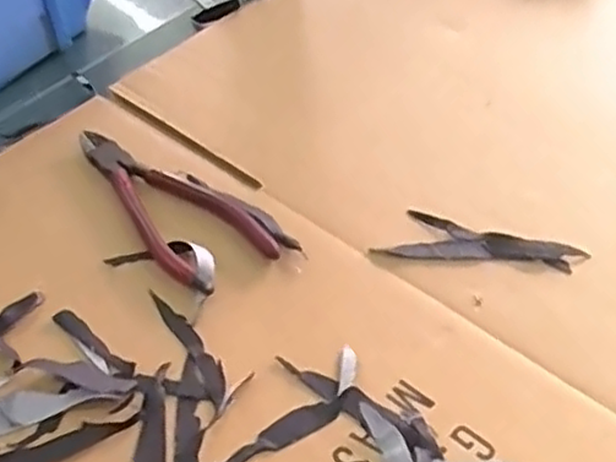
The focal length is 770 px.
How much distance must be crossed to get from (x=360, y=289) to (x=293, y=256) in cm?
4.2

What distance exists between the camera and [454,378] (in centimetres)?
37.0

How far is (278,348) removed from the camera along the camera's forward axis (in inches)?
14.91

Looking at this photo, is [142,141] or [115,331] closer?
[115,331]

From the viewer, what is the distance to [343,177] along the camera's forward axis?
467 millimetres

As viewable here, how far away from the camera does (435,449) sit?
0.341 metres

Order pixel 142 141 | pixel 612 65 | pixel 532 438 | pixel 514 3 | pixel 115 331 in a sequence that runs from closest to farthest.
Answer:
pixel 532 438, pixel 115 331, pixel 142 141, pixel 612 65, pixel 514 3

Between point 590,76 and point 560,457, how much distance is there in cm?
29.4

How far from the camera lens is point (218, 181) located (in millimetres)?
468

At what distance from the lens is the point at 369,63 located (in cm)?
54.4

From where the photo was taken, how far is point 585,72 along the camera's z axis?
0.537 metres

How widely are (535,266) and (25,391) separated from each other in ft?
0.887

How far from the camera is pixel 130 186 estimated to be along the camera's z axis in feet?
1.494

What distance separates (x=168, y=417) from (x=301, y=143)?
20.2 cm

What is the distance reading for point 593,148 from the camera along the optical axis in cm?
47.9

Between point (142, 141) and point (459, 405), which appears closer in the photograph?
point (459, 405)

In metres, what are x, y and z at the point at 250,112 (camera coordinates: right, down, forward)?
(-0.038, -0.079, 0.508)

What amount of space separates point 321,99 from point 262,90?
4.1 cm

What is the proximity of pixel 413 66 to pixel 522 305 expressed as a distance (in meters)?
0.213

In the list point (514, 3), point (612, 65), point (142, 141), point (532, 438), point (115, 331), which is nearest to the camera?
point (532, 438)

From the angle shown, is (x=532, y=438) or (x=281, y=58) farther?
(x=281, y=58)

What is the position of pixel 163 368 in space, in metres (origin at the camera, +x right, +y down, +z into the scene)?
(-0.071, 0.068, 0.375)

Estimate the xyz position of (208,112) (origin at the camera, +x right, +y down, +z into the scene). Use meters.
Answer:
(-0.066, -0.079, 0.504)
